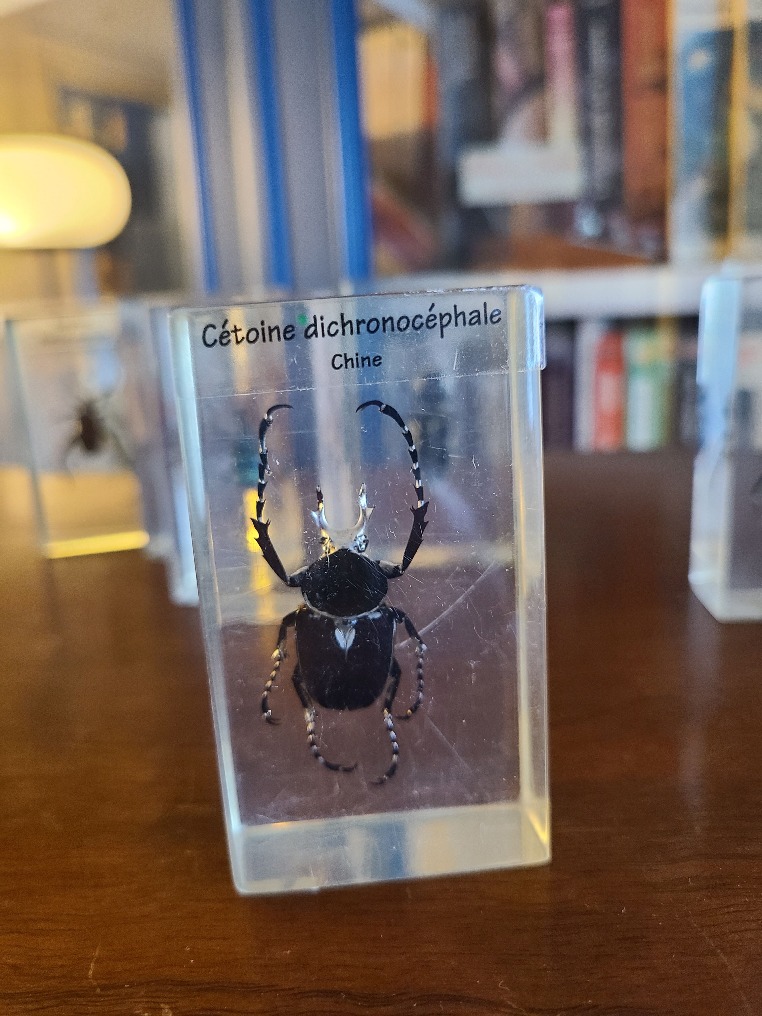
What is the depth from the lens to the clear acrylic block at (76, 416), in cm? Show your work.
Opposite edges: (59, 315), (90, 553)
True size parallel to the image plane ≈ 7.7 cm
Size in the image = √((90 − 59)² + (553 − 315)²) = 240 px
Focal length ≈ 760 px
Depth = focal length × true size ÷ size in the image = 760 × 7.7 ÷ 240 = 24.4 cm
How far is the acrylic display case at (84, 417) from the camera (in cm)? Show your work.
Opposite edges: (59, 315), (90, 553)
True size parallel to the image plane ≈ 7.7 cm
Size in the image = √((90 − 59)² + (553 − 315)²) = 240 px
Depth = focal length × true size ÷ size in the image = 760 × 7.7 ÷ 240 = 24.4 cm
